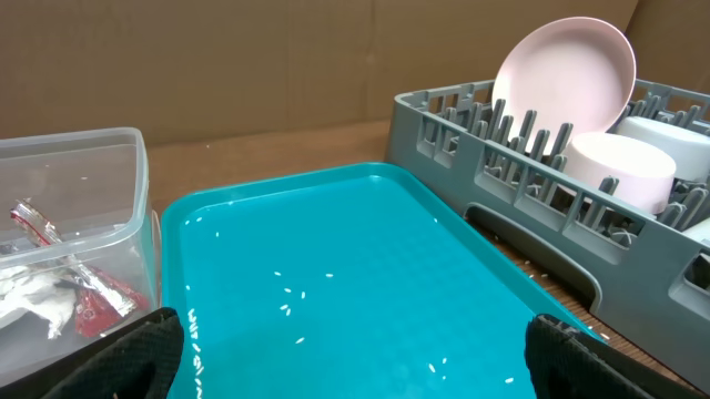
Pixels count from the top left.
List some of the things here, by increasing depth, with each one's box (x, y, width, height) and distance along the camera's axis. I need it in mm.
white crumpled plastic: [0, 266, 77, 73]; 213 mm
red plastic wrapper: [11, 201, 139, 136]; 241 mm
gray dish rack: [386, 80, 324, 312]; 278 mm
blue tray: [162, 163, 424, 236]; 331 mm
white bowl: [562, 133, 114, 81]; 345 mm
clear plastic container: [0, 127, 160, 259]; 351 mm
white bowl: [617, 116, 93, 66]; 399 mm
pink plate: [493, 17, 143, 138]; 484 mm

